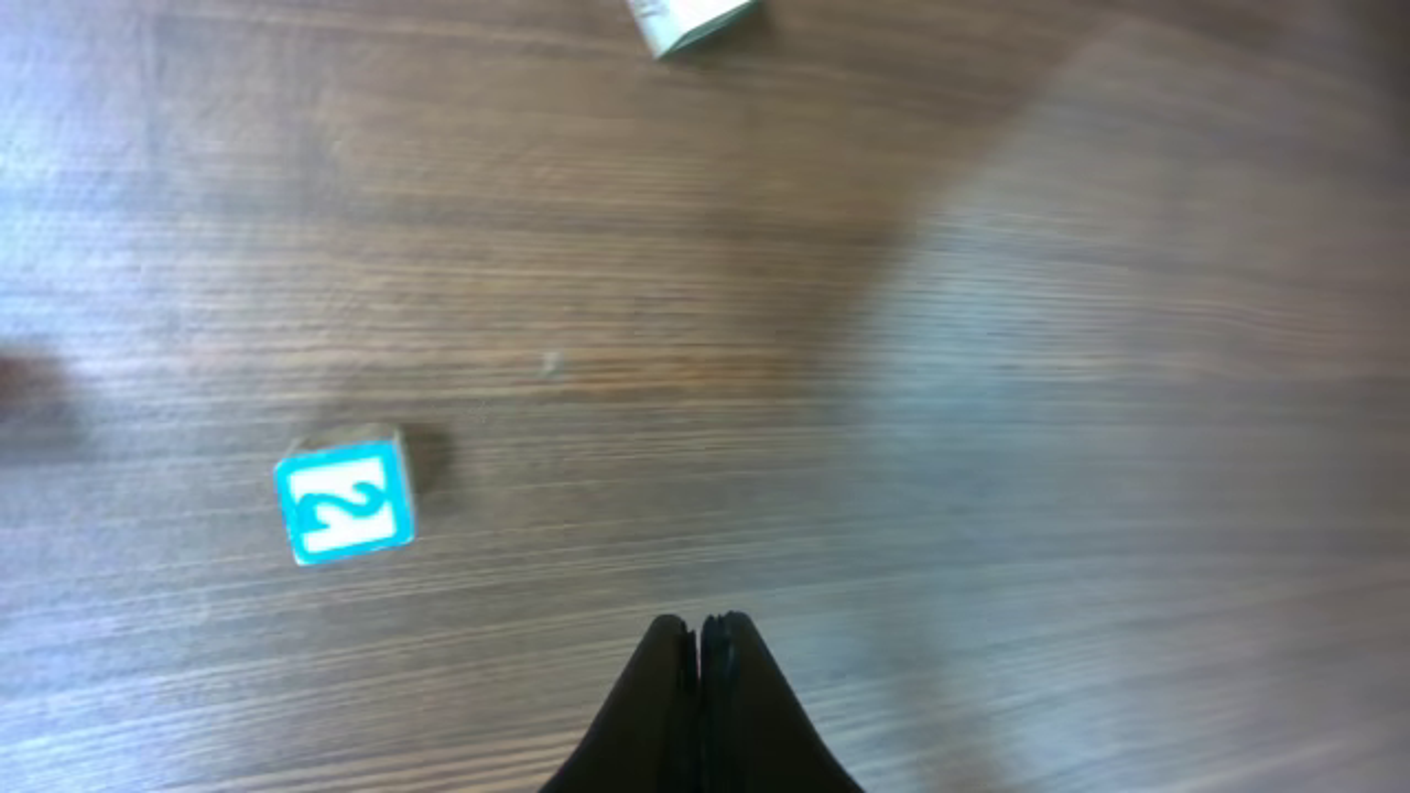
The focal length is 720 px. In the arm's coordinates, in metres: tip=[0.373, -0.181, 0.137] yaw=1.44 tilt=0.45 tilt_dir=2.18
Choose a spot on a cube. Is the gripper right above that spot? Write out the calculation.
Cube: at (340, 474)
Spot straight below the gripper: (550, 430)
Offset right in the picture ≈ -0.059 m
Offset up in the picture ≈ -0.002 m
Picture right, in the arm's axes = (cos(yaw), sin(yaw)) = (cos(1.44), sin(1.44)) = (0.130, 0.991)
Picture up, in the arm's axes = (-sin(yaw), cos(yaw)) = (-0.991, 0.130)
Move = offset right × picture right + offset up × picture up = -0.059 × (0.130, 0.991) + (-0.002) × (-0.991, 0.130) = (-0.006, -0.059) m
Goal = tip + move = (0.373, -0.181) + (-0.006, -0.059) = (0.367, -0.240) m
Distance to move = √((-0.006)² + (-0.059)²) = 0.059 m
Lined up (within 0.02 m)? 0.059 ≥ 0.02, so no
